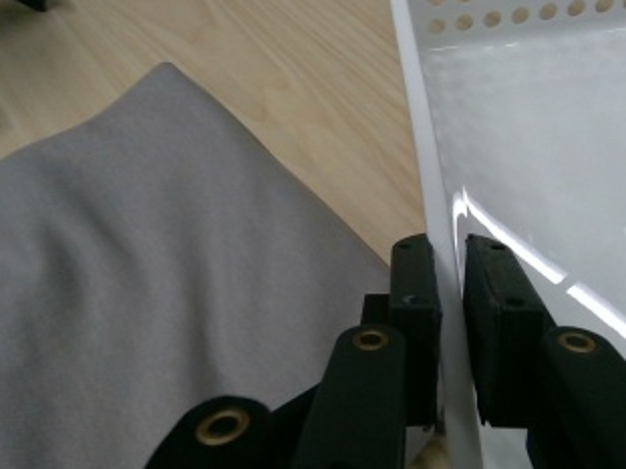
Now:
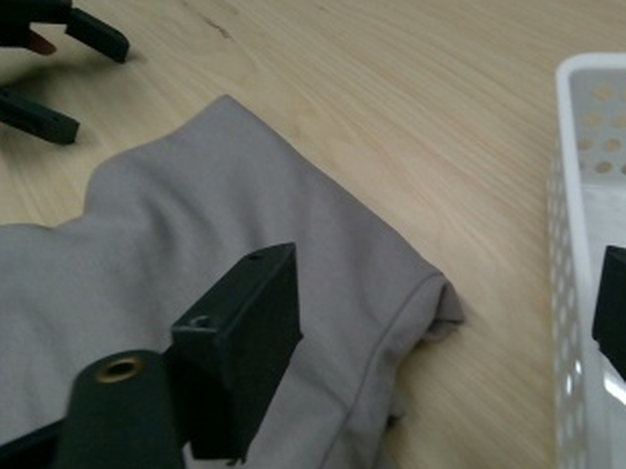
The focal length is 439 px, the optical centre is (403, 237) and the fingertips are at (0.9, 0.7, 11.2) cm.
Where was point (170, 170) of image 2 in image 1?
[88, 172]
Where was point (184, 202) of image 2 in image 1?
[100, 226]
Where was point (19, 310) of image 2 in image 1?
out of view
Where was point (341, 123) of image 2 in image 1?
[320, 100]
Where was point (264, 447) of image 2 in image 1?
out of view
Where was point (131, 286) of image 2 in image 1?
[3, 377]
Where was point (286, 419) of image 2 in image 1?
out of view
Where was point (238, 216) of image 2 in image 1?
[174, 248]
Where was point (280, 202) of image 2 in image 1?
[231, 227]
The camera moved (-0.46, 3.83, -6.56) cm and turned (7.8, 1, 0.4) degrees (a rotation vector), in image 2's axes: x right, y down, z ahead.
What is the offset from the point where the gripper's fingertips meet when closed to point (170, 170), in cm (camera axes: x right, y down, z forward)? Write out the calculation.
Match in image 1: (88, 172)
Lens distortion: small
With the camera's turn undone = (88, 172) rotated by (-7.8, -1, -0.4) degrees = (79, 234)
Parallax in x = 79 - 170 = -91 px
Pixels from centre = 79 - 403 = -324 px
Depth = (focal length × move right - pixels from centre × move ahead) / parallax = (439 × (-0.46) - (-324) × (-6.56)) / (-91) = (-201.94 - 2125.44) / (-91) = -2327.38 / (-91) = 25.6 cm
Right of the camera = (x - centre x) × depth / focal length = (170 - 403) × 25.6 / 439 = -13.6 cm
Down from the camera = (y - centre y) × depth / focal length = (170 - 237) × 25.6 / 439 = -3.9 cm
From the fingertips = (right, down, depth) - fingertips = (-13.6, -3.9, 25.6) - (0.9, 0.7, 11.2) = (-14.5, -4.6, 14.4) cm
Would closing now pinch that exact spot? no
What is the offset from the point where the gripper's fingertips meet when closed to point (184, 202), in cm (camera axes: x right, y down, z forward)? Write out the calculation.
Match in image 1: (100, 226)
Lens distortion: small
With the camera's turn undone = (100, 226) rotated by (-7.8, -1, -0.4) degrees = (87, 288)
Parallax in x = 87 - 184 = -97 px
Pixels from centre = 87 - 403 = -316 px
Depth = (focal length × move right - pixels from centre × move ahead) / parallax = (439 × (-0.46) - (-316) × (-6.56)) / (-97) = (-201.94 - 2072.96) / (-97) = -2274.9 / (-97) = 23.5 cm
Right of the camera = (x - centre x) × depth / focal length = (184 - 403) × 23.5 / 439 = -11.7 cm
Down from the camera = (y - centre y) × depth / focal length = (202 - 237) × 23.5 / 439 = -1.9 cm
From the fingertips = (right, down, depth) - fingertips = (-11.7, -1.9, 23.5) - (0.9, 0.7, 11.2) = (-12.6, -2.6, 12.3) cm
Would closing now pinch that exact spot? no
